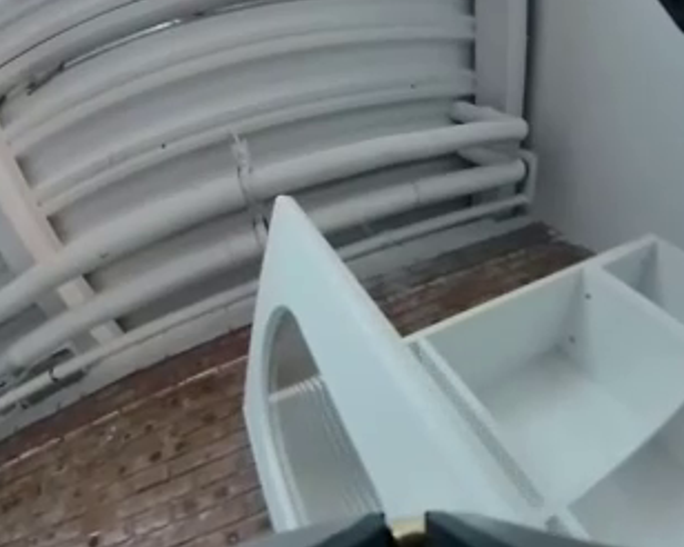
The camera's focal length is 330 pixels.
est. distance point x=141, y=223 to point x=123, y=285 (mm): 219
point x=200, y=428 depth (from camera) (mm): 819
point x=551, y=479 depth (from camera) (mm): 461
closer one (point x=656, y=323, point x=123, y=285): point x=656, y=323
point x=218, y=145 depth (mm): 1229
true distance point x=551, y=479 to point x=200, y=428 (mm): 858
